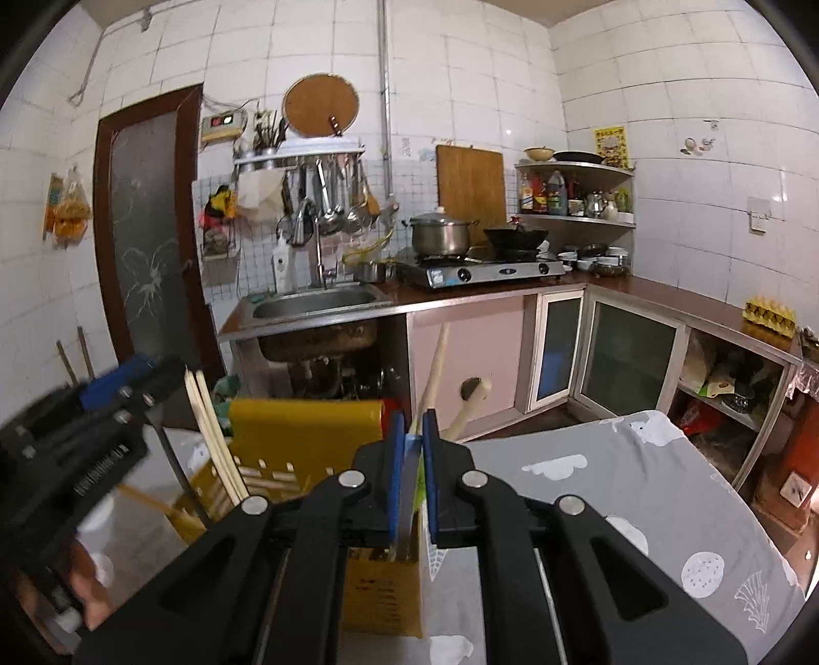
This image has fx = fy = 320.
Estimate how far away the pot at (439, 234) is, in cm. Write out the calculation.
True size ≈ 23.2 cm
Edges: (412, 232), (469, 231)
Apparent size = √((469 − 412)² + (232 − 231)²) = 57 px
Depth = focal length × true size ÷ apparent size = 320 × 23.2 ÷ 57 = 130.2 cm
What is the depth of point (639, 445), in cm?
31.2
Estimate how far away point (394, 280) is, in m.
1.41
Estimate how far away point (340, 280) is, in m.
1.44
